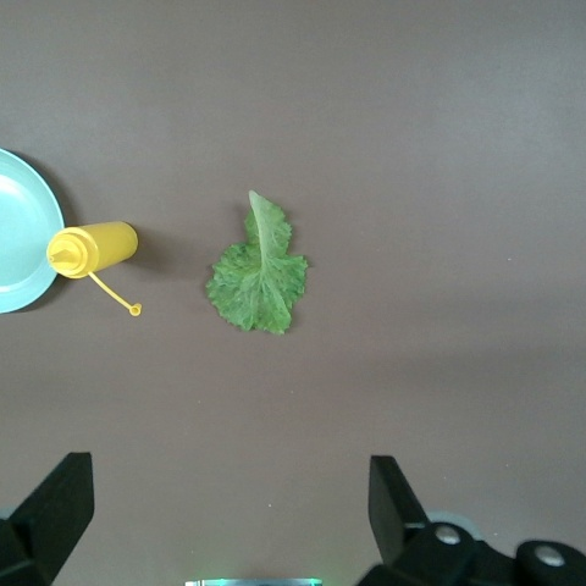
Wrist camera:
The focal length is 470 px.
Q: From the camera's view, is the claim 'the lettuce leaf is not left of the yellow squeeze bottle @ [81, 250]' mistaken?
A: no
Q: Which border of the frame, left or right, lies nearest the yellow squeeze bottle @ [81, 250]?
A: left
